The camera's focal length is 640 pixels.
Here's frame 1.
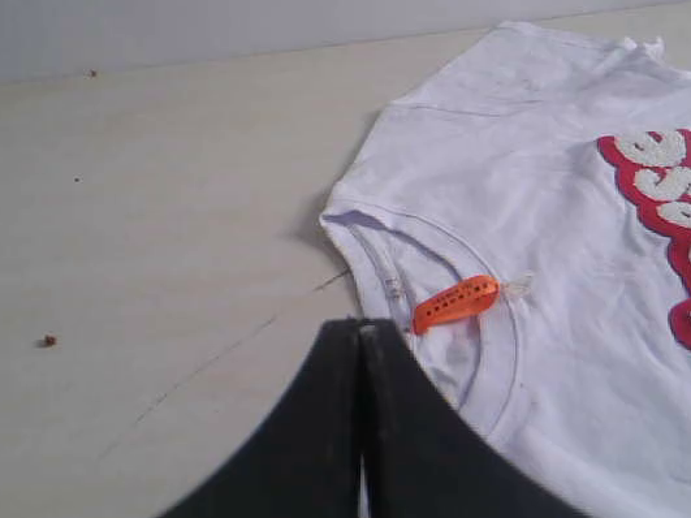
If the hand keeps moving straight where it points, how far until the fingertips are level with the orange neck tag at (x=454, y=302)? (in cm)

19.9

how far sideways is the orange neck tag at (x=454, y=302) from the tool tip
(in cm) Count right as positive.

5.3

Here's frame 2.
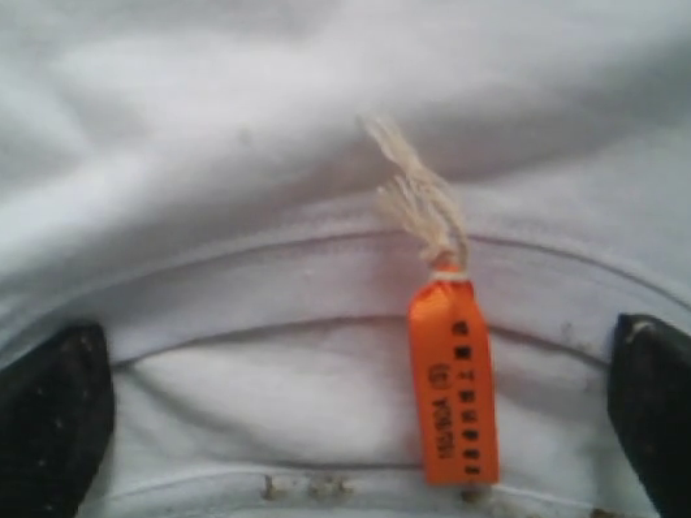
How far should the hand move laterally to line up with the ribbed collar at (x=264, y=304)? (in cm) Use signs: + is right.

-1.8

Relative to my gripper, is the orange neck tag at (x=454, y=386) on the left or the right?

right

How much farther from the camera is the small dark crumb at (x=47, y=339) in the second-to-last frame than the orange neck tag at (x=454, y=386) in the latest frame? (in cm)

25.3

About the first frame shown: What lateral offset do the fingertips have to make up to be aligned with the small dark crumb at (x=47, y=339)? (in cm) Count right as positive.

-17.4

